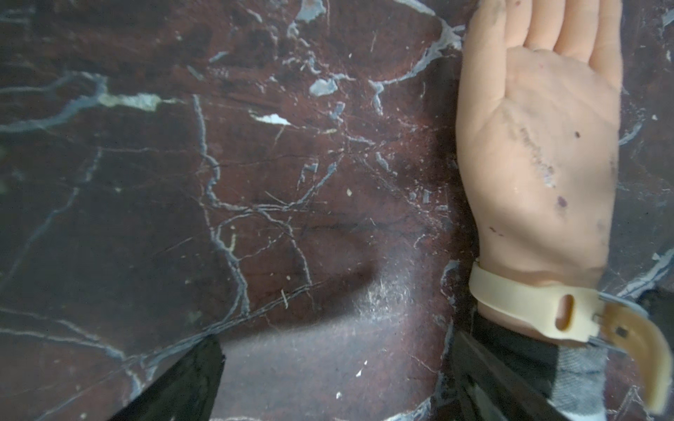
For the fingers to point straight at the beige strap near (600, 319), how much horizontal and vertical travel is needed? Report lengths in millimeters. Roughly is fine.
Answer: 108 mm right and 8 mm up.
